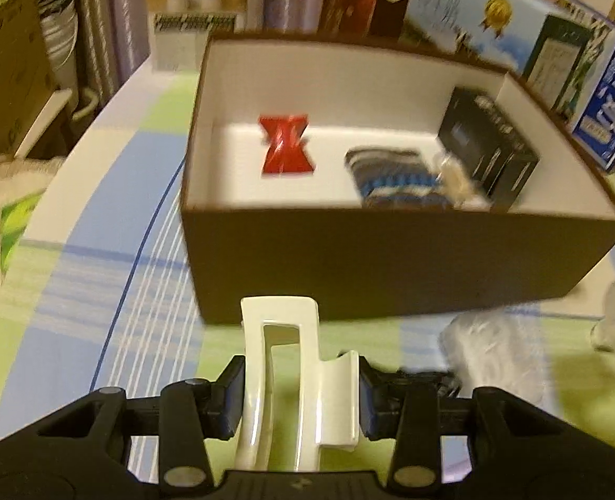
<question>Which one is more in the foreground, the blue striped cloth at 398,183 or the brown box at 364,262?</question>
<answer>The brown box is nearer the lens.</answer>
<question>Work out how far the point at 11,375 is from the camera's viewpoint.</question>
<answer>It's roughly 22.1 cm from the lens.</answer>
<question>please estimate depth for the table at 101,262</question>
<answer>That's 29.6 cm.</answer>
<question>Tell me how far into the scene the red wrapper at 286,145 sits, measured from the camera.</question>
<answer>Somewhere near 37.3 cm.</answer>
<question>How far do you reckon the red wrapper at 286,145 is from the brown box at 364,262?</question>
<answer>Best guess: 18.5 cm.</answer>
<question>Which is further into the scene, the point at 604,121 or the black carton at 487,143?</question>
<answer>The point at 604,121, by depth.</answer>
